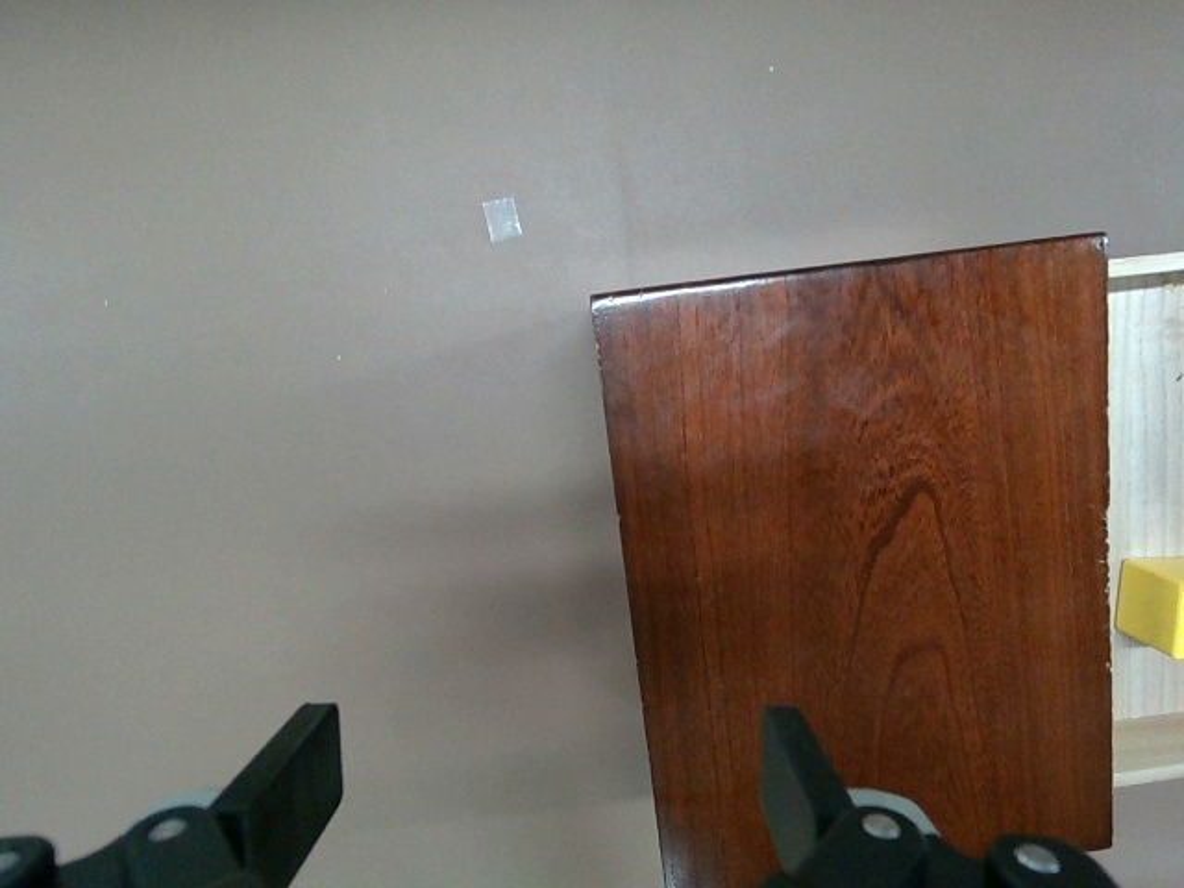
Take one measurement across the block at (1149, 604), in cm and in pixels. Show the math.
Physical span ~ 5.7 cm
Edges: (1149, 557), (1149, 646)
Span in pixels = 646 - 557 = 89 px
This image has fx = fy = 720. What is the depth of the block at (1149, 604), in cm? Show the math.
Distance = focal length * physical span / span in pixels = 720 * 5.7 / 89 = 46.1 cm
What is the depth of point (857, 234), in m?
0.552
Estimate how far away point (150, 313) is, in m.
0.554
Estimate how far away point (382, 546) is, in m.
0.587
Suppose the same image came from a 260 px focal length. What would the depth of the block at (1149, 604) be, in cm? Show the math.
Distance = focal length * physical span / span in pixels = 260 * 5.7 / 89 = 16.7 cm
